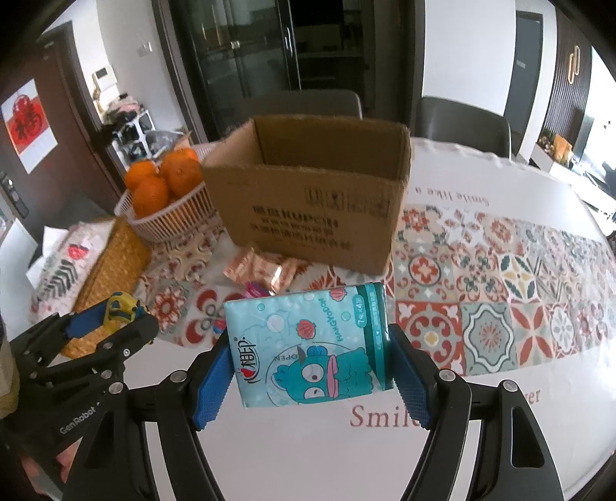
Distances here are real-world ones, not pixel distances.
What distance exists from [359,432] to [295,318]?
19.3 cm

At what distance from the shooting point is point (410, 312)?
10.71 inches

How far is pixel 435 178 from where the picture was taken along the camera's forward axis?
42.4 centimetres

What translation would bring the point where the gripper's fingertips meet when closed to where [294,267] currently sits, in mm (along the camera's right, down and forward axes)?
(-24, -34, 184)

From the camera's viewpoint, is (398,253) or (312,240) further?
(398,253)

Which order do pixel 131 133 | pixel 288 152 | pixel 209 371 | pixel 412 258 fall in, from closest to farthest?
1. pixel 209 371
2. pixel 412 258
3. pixel 288 152
4. pixel 131 133

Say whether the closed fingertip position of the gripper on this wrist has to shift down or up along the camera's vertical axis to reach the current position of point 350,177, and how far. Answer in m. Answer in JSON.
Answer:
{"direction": "up", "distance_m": 0.112}

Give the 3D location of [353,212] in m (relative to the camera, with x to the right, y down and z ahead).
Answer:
(0.041, -0.051, 0.225)

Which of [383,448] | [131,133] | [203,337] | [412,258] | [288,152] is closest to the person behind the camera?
[383,448]

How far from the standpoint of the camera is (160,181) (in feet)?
1.052

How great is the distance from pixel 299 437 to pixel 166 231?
0.380 meters

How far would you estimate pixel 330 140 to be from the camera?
310 millimetres

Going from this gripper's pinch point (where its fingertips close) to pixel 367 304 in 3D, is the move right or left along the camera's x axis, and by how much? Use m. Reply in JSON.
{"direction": "right", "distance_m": 0.023}

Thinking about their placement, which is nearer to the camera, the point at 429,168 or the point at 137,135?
the point at 429,168

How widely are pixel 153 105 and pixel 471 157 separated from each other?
75.81 inches

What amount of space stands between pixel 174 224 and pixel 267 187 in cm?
23.0

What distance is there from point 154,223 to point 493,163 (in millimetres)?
807

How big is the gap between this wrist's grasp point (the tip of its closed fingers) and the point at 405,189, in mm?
143

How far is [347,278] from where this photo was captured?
1.018 feet

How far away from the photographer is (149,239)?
14.85 inches

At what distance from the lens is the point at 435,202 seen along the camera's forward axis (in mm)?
381

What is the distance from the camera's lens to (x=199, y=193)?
35.8cm

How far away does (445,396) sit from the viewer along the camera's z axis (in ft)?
0.205

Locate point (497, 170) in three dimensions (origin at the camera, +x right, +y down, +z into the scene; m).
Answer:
(0.489, -0.251, 0.445)

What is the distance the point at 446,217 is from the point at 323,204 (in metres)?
0.256

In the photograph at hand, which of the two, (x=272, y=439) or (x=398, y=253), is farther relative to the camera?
(x=398, y=253)

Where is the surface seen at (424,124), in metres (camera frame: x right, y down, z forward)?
(0.328, -0.410, 0.546)
